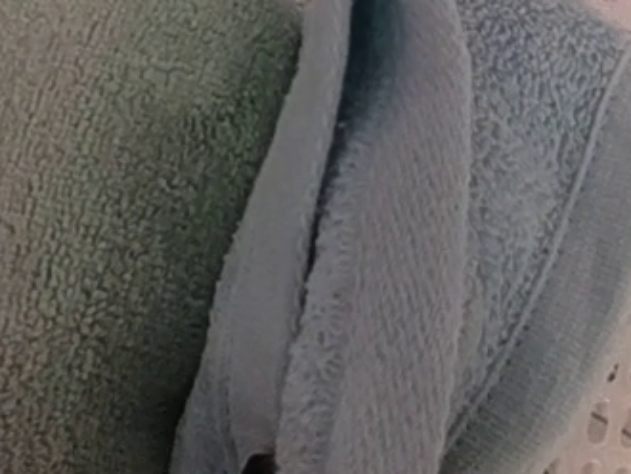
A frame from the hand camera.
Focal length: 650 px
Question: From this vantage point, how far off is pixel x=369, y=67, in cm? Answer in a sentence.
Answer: From the lens, pixel x=369, y=67 is about 8.9 centimetres away.

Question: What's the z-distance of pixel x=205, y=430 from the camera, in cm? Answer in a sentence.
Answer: Measured from the camera, pixel x=205, y=430 is 10.0 centimetres away.

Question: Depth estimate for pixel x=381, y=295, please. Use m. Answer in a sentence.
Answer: Pixel x=381, y=295 appears at a camera distance of 0.074 metres.

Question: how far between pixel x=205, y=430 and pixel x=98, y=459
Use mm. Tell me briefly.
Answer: Straight-line distance, pixel x=205, y=430 to pixel x=98, y=459: 20 millimetres.

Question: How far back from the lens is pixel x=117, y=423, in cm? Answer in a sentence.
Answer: The estimated depth of pixel x=117, y=423 from the camera is 10.4 centimetres.

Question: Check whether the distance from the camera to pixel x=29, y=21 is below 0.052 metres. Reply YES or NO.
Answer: NO

